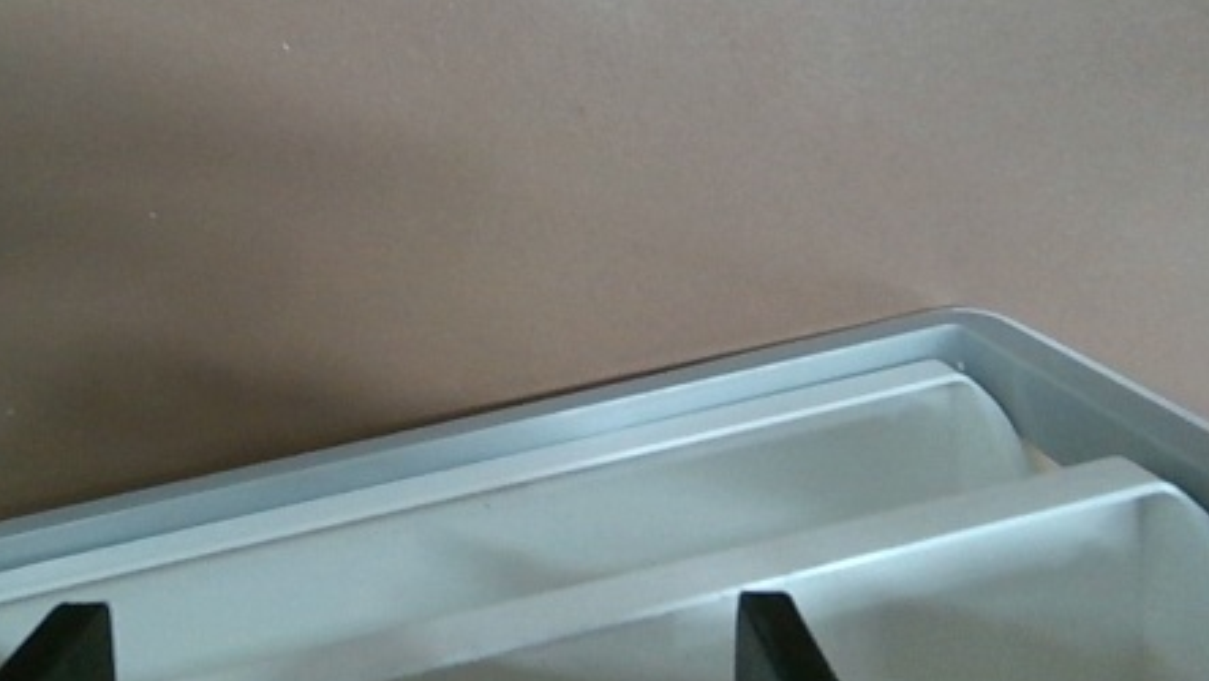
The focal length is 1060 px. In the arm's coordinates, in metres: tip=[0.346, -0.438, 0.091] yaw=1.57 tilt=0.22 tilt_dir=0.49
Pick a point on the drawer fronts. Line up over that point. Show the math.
Drawer fronts: at (518, 649)
Spot straight below the gripper: (414, 364)
Error right in the picture ≈ 0.014 m
Error up in the picture ≈ -0.007 m
Picture right, in the arm's axes = (cos(yaw), sin(yaw)) = (cos(1.57), sin(1.57)) = (0.001, 1.000)
Picture up, in the arm's axes = (-sin(yaw), cos(yaw)) = (-1.000, 0.001)
Move = error right · picture right + error up · picture up = 0.014 · (0.001, 1.000) + (-0.007) · (-1.000, 0.001) = (0.007, 0.014) m
New position = tip + move = (0.346, -0.438) + (0.007, 0.014) = (0.353, -0.424) m
Length of the move = √(0.007² + 0.014²) = 0.016 m
Lined up to begin with (within 0.02 m)? 0.016 < 0.02, so yes
